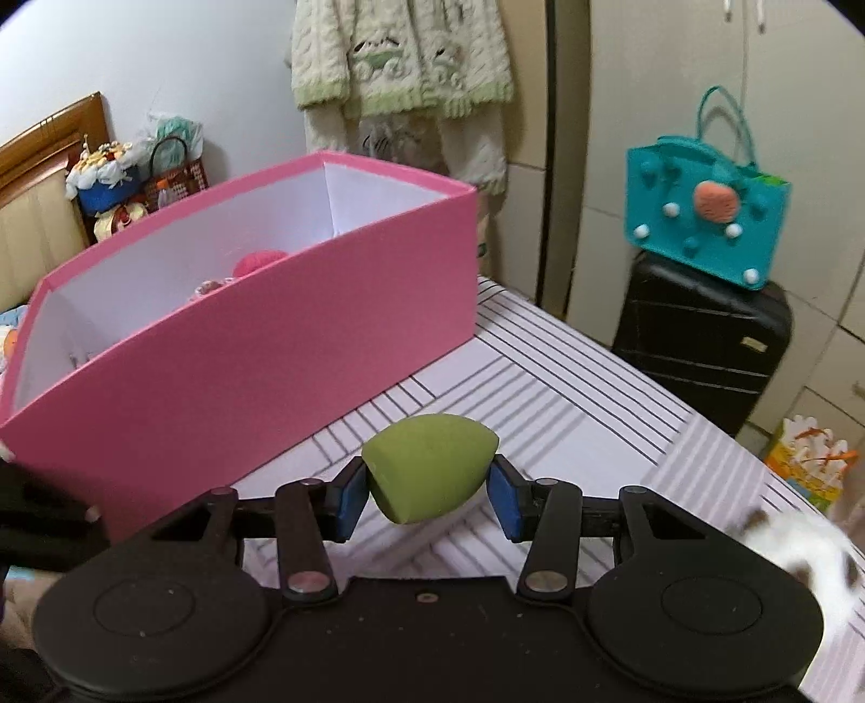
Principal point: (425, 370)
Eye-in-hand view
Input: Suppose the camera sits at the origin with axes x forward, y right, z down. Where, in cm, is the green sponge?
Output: (12.8, 0.1, 2.9)
